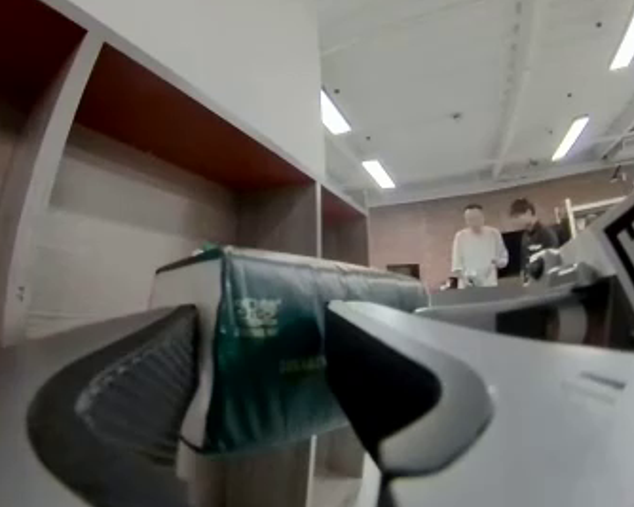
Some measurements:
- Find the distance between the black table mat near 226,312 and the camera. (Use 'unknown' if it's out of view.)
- unknown
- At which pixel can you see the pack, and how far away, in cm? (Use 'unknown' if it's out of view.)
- 266,342, 10.0 centimeters
